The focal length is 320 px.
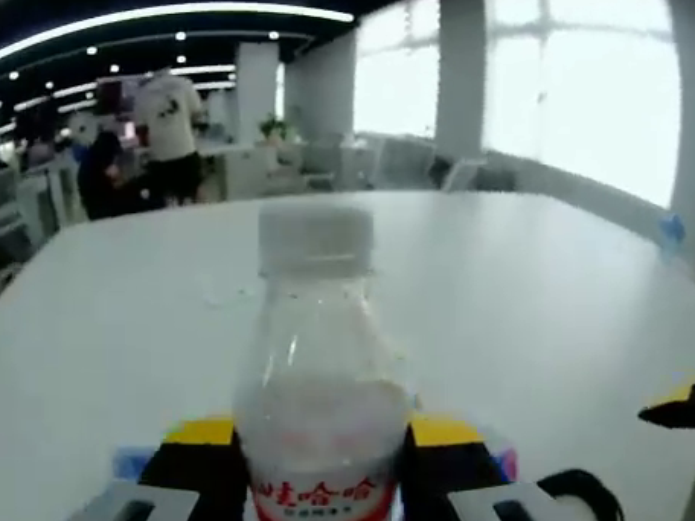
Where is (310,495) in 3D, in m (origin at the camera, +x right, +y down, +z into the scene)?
(-0.009, 0.064, 0.071)

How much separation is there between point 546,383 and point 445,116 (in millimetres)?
3042

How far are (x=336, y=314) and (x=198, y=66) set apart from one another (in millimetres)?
6031

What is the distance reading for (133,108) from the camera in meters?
1.927

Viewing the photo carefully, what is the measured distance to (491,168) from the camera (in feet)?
8.175

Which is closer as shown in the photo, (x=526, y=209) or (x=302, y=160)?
(x=526, y=209)

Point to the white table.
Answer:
(124, 317)

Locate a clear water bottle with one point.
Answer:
(322,409)

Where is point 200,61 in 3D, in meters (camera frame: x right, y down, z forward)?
(-2.427, -3.487, 4.395)

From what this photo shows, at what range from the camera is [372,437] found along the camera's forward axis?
0.077m

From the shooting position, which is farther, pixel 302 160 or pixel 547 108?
pixel 302 160

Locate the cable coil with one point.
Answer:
[589,497]

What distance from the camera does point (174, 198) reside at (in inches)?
89.02

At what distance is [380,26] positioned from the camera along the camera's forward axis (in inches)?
131.06

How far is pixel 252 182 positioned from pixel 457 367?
286.3 cm

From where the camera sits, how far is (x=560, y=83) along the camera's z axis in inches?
68.17

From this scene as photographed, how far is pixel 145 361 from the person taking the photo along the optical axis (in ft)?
0.957

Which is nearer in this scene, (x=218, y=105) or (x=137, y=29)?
(x=137, y=29)

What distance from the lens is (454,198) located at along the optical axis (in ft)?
3.906

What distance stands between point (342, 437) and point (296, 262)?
4.7 cm
